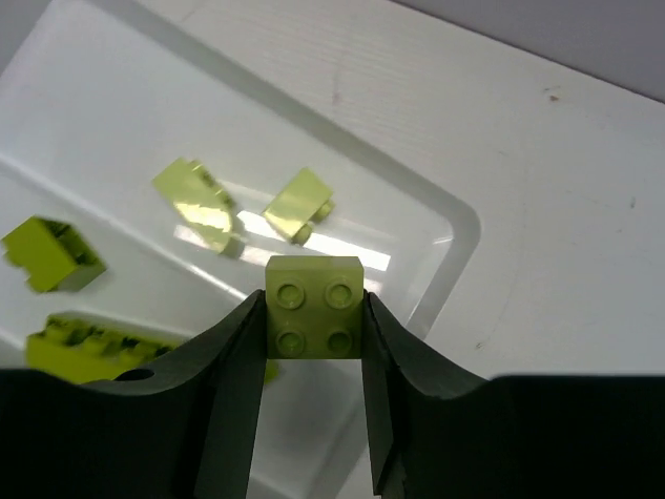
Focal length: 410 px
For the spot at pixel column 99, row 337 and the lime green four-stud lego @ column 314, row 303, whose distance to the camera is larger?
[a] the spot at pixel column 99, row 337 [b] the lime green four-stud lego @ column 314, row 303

a

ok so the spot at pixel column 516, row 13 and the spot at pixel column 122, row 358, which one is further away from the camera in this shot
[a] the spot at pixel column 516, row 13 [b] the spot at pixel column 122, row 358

a

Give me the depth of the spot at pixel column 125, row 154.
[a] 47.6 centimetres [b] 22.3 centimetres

b

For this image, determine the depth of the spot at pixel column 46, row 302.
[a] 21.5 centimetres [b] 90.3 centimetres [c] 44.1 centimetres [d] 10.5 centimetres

a

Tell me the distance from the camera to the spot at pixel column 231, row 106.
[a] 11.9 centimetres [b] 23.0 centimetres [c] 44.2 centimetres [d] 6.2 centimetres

b

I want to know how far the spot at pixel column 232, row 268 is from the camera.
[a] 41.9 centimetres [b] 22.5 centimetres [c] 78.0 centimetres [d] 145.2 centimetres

b

